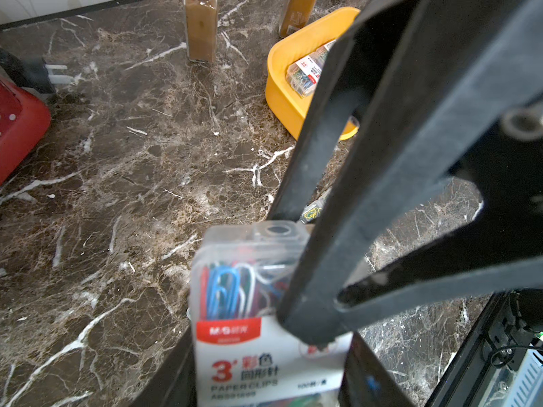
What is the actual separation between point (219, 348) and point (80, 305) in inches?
10.50

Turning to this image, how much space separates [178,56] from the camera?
0.350 meters

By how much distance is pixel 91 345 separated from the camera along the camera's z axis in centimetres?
23.6

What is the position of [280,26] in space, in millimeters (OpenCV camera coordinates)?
(17, -293, 403)

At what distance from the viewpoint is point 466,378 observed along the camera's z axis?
340 millimetres

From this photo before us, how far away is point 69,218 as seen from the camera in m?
0.259

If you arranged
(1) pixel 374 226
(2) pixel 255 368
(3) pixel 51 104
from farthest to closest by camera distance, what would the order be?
(3) pixel 51 104
(2) pixel 255 368
(1) pixel 374 226

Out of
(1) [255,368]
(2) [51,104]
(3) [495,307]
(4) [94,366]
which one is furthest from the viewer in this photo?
(3) [495,307]

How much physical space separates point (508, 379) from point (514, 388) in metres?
0.013

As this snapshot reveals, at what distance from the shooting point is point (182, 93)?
33.6 cm

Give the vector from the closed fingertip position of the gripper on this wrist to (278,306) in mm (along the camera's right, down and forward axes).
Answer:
(2, -24, -34)

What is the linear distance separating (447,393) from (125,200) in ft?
1.661

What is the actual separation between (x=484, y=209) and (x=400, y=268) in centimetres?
2.7

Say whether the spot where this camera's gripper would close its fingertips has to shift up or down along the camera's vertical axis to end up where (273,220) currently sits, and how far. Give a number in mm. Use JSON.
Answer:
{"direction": "up", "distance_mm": 44}

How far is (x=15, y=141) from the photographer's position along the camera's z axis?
237mm

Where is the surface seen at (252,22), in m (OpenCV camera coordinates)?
(-0.034, -0.305, 0.409)

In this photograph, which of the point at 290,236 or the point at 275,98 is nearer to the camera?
the point at 290,236

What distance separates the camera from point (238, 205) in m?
0.317

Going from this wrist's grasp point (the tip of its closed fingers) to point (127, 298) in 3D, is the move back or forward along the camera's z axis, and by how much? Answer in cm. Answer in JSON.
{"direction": "forward", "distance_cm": 16.0}

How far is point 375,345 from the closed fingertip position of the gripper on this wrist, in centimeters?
29.9

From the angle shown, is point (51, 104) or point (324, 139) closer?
point (324, 139)

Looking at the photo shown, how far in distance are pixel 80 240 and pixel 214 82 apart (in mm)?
270

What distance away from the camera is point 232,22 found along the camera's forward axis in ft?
1.299

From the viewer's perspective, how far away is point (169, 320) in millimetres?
261

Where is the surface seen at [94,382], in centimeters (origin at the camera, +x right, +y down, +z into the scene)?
(-17.9, 17.0, 23.0)

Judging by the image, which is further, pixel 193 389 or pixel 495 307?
pixel 495 307

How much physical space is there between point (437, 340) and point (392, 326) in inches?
3.20
